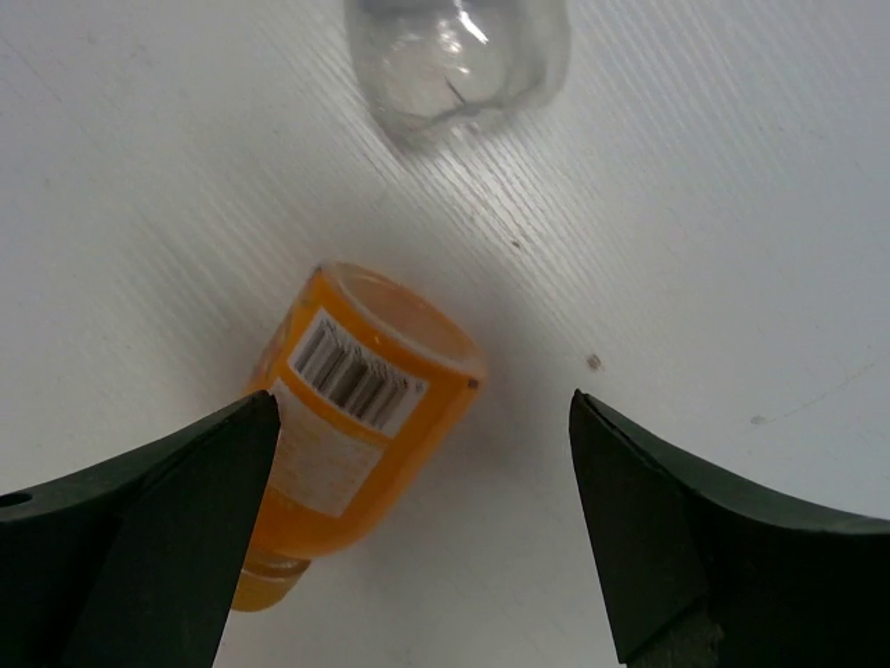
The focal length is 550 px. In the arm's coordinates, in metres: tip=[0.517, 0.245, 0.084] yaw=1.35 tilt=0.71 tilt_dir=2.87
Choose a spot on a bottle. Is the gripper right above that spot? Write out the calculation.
Bottle: pixel (442, 66)
Where the gripper would land: (422, 402)
Gap right in the picture ≈ 0.007 m
Gap up in the picture ≈ 0.104 m
Picture right, in the arm's axes = (cos(yaw), sin(yaw)) = (cos(1.35), sin(1.35)) = (0.219, 0.976)
Picture up, in the arm's axes = (-sin(yaw), cos(yaw)) = (-0.976, 0.219)
Move = gap right × picture right + gap up × picture up = 0.007 × (0.219, 0.976) + 0.104 × (-0.976, 0.219) = (-0.100, 0.030) m
New position = tip + move = (0.517, 0.245) + (-0.100, 0.030) = (0.417, 0.275) m
Distance to move = √((-0.100)² + 0.030²) = 0.104 m
Lined up (within 0.02 m)? 0.104 ≥ 0.02, so no
